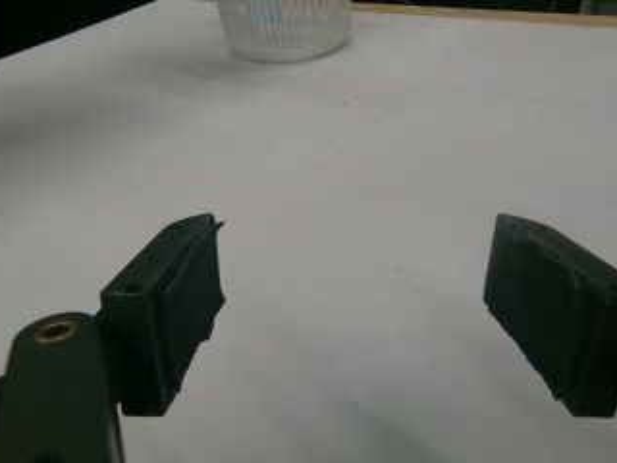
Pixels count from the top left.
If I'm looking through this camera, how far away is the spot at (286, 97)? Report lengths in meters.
0.323 meters
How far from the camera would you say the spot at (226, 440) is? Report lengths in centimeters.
13.6 centimeters
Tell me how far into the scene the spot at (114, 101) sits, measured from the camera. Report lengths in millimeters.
365 millimeters
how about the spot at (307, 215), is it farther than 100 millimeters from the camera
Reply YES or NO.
YES
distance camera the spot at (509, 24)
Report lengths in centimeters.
37.5 centimeters
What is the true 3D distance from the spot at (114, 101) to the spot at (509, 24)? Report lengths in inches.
14.2 inches
